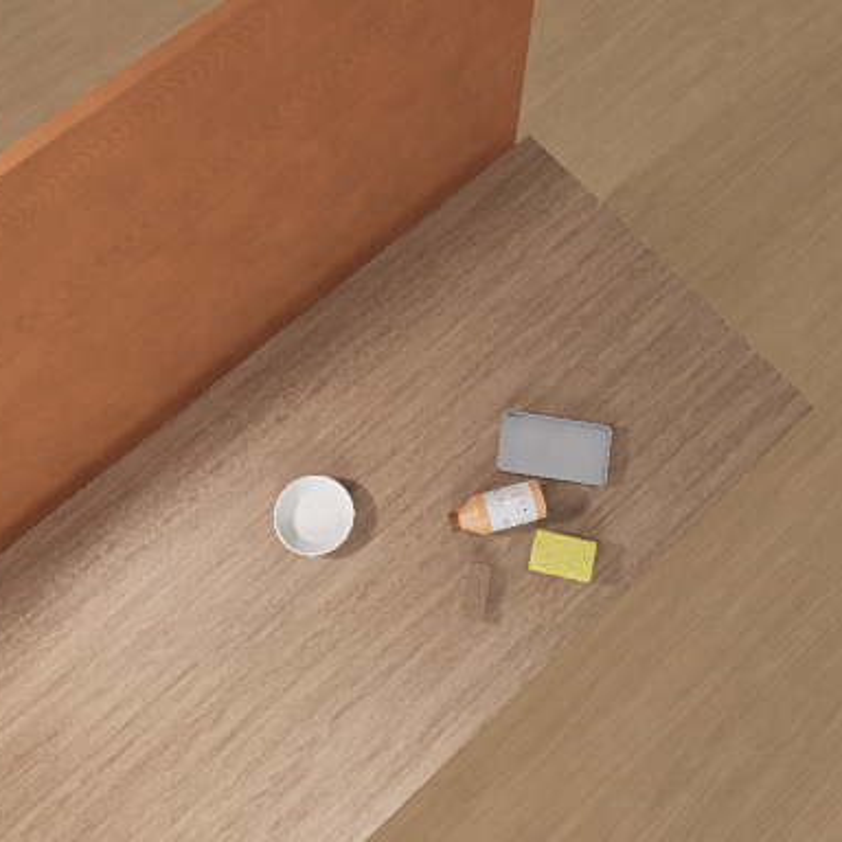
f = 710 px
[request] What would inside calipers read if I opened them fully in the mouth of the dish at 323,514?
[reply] 11.9 cm
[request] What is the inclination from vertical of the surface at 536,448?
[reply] 90°
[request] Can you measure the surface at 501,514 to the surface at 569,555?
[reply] 12.2 cm
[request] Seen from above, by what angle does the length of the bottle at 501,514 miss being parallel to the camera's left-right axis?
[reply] 15°
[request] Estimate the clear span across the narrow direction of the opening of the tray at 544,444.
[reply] 9.5 cm
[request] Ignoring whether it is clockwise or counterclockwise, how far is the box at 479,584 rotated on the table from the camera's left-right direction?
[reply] 79°
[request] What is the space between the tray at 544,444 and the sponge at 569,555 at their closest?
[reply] 8.4 cm
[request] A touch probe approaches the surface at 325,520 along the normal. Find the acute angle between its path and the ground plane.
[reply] 90°
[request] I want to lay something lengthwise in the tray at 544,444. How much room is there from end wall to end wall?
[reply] 17.0 cm
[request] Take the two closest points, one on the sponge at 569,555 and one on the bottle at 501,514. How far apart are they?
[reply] 1.5 cm
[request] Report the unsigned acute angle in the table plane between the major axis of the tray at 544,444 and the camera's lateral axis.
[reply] 10°
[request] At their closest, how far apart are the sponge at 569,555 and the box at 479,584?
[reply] 5.6 cm
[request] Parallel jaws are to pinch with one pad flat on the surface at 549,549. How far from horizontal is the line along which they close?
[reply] 90°
